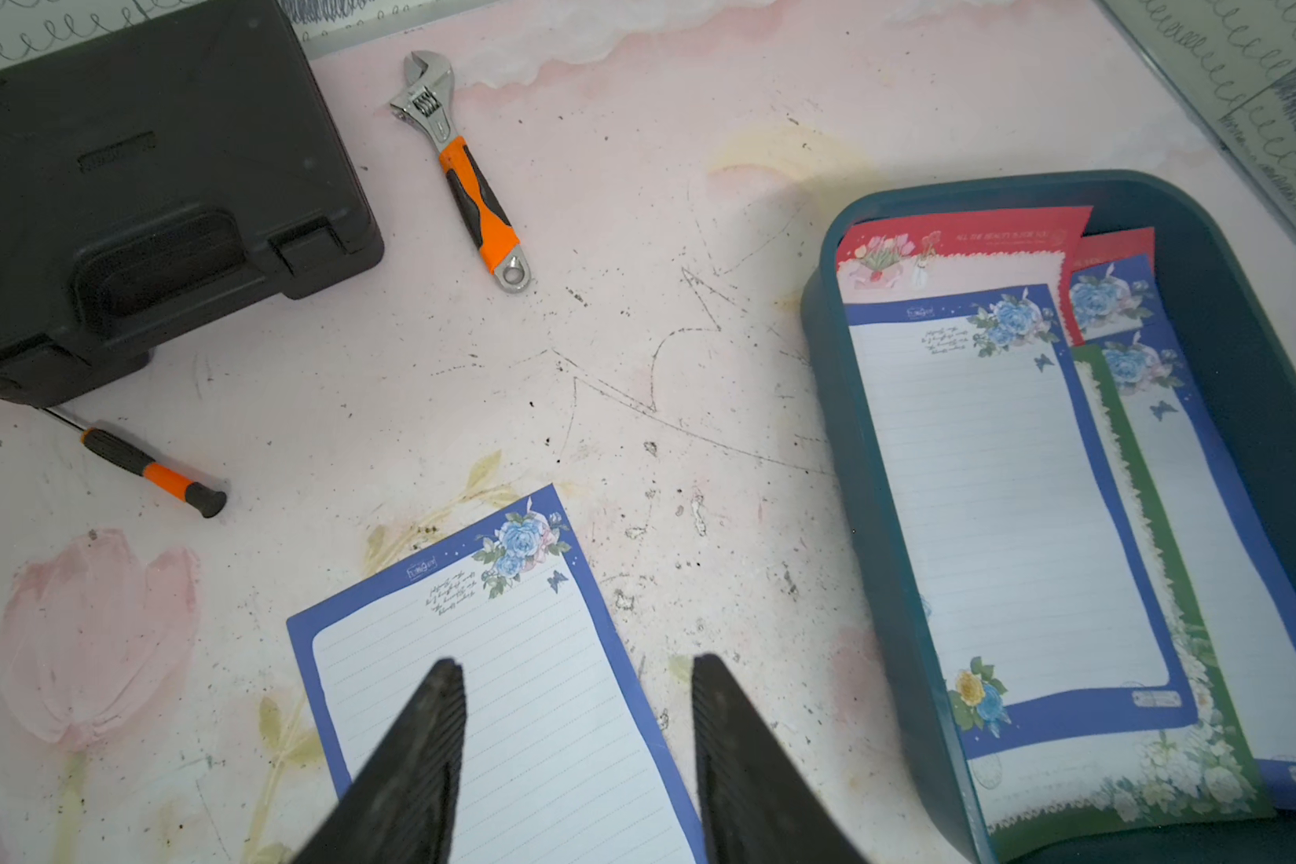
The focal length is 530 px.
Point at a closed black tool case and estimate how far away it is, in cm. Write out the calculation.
Location: (112, 193)
Edge pixels: (75, 44), (173, 339)
Apparent span = √((173 - 75)² + (339 - 44)²) = 311 px
Physical span ≈ 18.6 cm
Distance from the camera = focal length · physical span / apparent span = 530 · 18.6 / 311 = 31.7 cm
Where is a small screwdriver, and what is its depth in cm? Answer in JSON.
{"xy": [150, 466], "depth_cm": 31.3}
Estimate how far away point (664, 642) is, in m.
0.31
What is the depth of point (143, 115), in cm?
31.6
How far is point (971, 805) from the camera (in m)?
0.23
